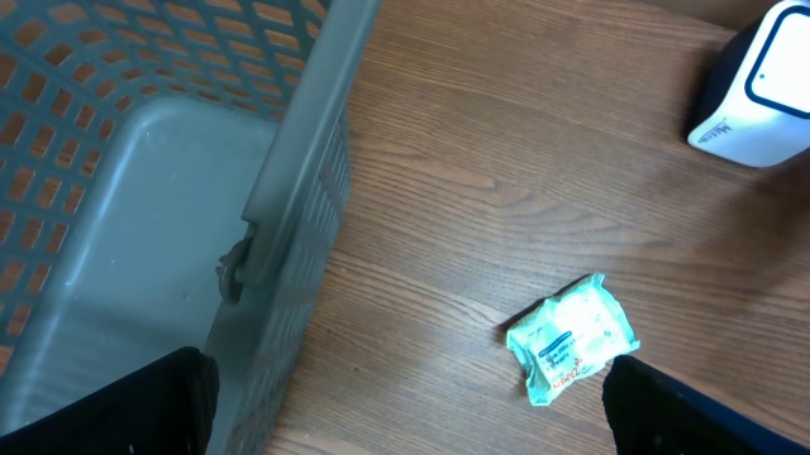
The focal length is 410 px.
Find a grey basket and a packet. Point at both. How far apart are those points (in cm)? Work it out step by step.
Grey basket: pixel (158, 87), depth ≈ 38.6 cm
Packet: pixel (572, 334), depth ≈ 36.7 cm
Offset in the image plane ≈ 44.6 cm
Depth offset = 38.6 − 36.7 = 1.9 cm
Straight-line distance = √(offset in the image plane² + depth offset²) = √(44.6² + 1.9²) = 44.6 cm
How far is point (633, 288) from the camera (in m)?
0.397
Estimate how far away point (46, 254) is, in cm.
34.9
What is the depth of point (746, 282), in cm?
39.7
